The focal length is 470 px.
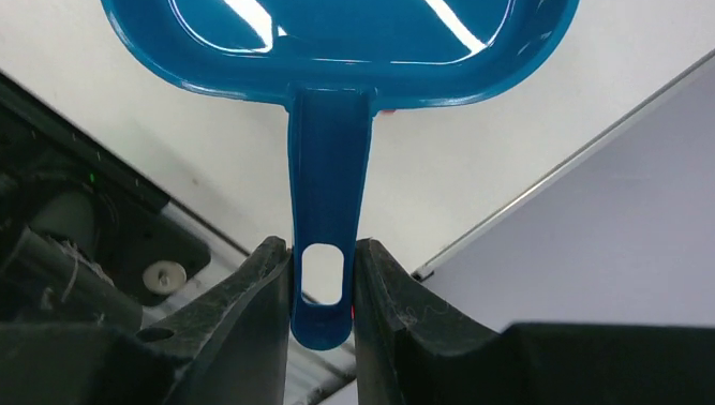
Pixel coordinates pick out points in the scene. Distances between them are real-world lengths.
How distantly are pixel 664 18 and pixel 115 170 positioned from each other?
39.0 cm

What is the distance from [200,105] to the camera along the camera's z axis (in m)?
0.278

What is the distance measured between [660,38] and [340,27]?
32.1cm

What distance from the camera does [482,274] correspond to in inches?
17.02

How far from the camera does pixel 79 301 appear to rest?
186 millimetres

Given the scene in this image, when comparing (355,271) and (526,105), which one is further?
(526,105)

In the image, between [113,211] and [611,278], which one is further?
[611,278]

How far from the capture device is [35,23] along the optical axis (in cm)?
22.9

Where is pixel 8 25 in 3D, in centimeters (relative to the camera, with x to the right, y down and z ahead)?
(-18.1, -9.2, 22.6)

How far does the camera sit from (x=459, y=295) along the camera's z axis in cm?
43.6

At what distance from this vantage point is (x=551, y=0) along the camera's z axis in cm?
11.6

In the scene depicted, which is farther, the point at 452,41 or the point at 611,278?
the point at 611,278

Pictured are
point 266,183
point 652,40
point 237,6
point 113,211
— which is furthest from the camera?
point 652,40

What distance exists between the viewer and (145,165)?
289mm

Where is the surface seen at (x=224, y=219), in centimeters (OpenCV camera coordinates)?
(-9.5, 1.2, 32.9)

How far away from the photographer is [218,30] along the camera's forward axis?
123 millimetres

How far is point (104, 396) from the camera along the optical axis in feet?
0.114

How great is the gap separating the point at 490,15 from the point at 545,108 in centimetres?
24.4

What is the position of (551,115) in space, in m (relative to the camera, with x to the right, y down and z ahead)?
(0.145, -0.066, 0.356)

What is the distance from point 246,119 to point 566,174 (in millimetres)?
274

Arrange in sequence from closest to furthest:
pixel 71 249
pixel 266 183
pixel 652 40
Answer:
1. pixel 71 249
2. pixel 266 183
3. pixel 652 40

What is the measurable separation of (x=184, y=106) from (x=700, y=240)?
14.47 inches

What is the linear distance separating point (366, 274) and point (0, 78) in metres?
0.253
